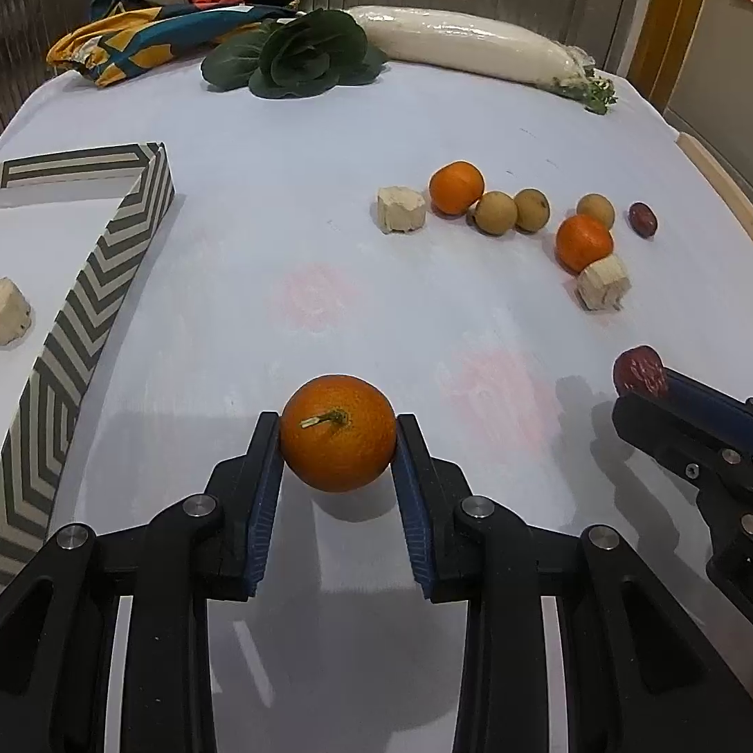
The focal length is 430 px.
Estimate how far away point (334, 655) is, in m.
0.102
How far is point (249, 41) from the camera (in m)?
0.331
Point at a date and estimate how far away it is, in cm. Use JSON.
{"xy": [640, 372], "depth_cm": 11.9}
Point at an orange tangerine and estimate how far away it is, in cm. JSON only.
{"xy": [338, 432], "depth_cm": 10.1}
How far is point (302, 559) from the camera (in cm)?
12.1
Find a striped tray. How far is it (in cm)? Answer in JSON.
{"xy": [113, 263], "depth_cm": 16.5}
